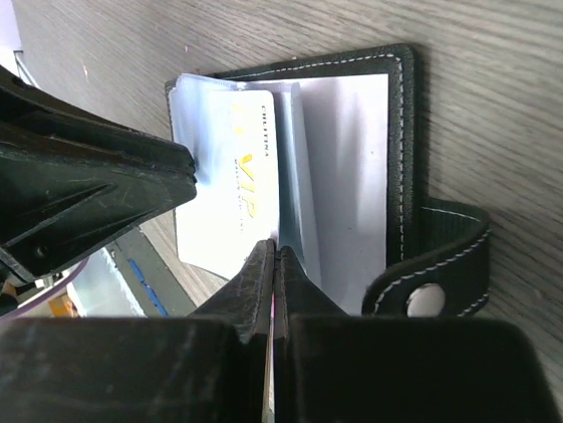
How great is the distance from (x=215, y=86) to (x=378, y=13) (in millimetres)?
85

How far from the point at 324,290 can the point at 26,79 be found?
0.64m

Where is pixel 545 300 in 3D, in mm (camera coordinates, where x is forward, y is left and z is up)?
(92, -62, -21)

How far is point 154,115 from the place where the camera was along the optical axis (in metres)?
0.24

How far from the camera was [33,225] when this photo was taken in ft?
0.52

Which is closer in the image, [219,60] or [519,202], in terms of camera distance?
[519,202]

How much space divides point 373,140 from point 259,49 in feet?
0.20

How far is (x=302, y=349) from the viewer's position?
34 millimetres

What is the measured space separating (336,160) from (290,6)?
0.05 m

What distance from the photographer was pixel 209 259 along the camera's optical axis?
21.8 centimetres

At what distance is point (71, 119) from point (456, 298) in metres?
0.17

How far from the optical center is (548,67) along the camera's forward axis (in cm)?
7.8

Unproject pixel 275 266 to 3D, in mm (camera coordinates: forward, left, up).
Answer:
(118, 2, -16)

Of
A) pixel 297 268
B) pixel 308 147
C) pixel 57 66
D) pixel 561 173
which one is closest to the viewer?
pixel 561 173

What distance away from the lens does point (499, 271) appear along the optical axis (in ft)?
0.32

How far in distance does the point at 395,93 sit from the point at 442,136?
0.055ft

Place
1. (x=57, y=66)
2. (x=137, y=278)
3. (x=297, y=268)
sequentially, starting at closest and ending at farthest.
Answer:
(x=297, y=268)
(x=137, y=278)
(x=57, y=66)

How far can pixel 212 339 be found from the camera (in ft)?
0.12

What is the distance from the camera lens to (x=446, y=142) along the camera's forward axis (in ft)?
0.33

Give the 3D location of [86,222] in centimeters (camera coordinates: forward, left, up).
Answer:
(17.5, 8.7, -0.5)

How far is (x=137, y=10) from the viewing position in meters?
0.22

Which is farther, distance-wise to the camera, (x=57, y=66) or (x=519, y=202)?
(x=57, y=66)
